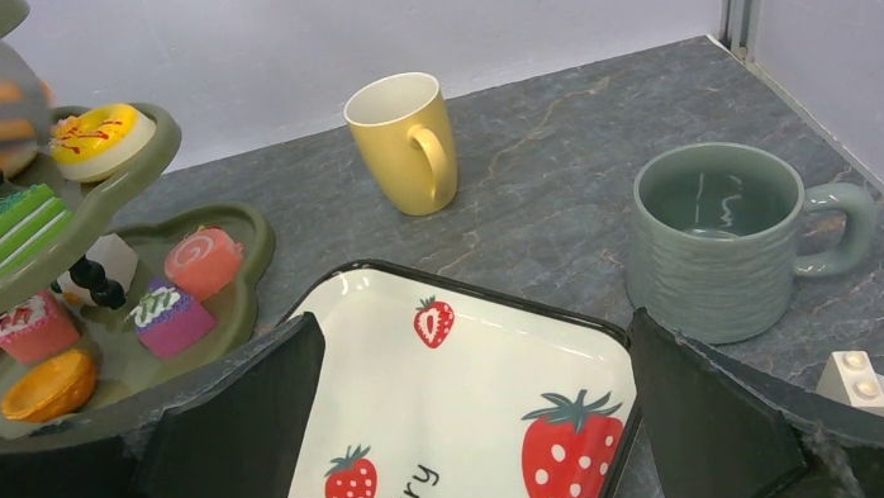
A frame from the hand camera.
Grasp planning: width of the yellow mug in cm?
Approx. 7.4 centimeters.
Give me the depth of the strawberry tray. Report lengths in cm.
Approx. 33.0 centimeters.
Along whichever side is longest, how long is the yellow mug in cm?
Approx. 11.9 centimeters.
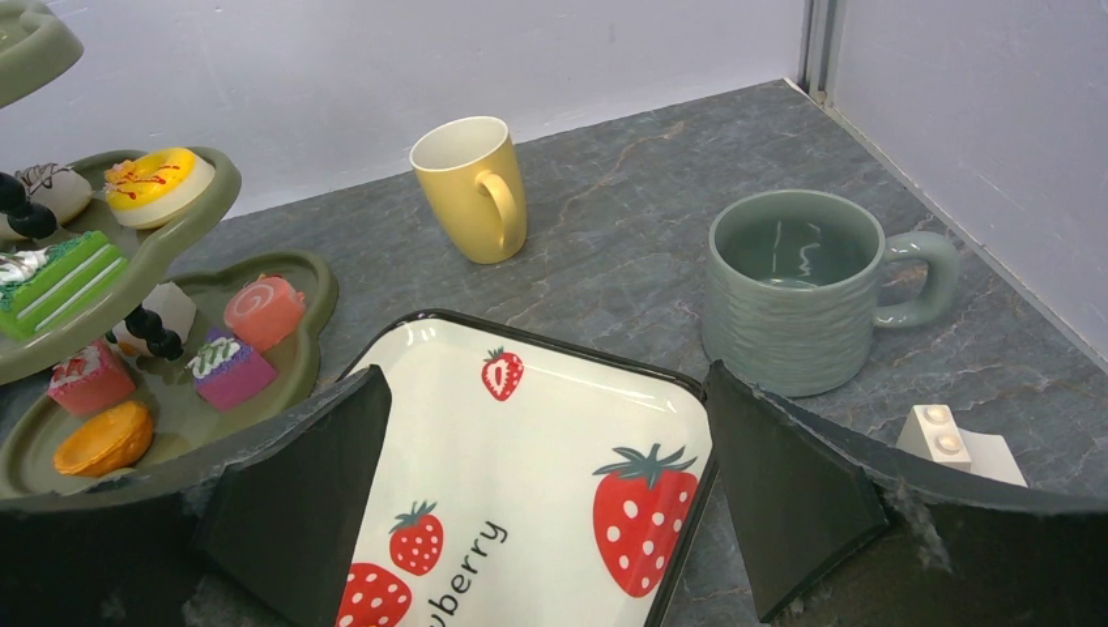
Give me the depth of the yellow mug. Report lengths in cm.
Approx. 41.3 centimeters.
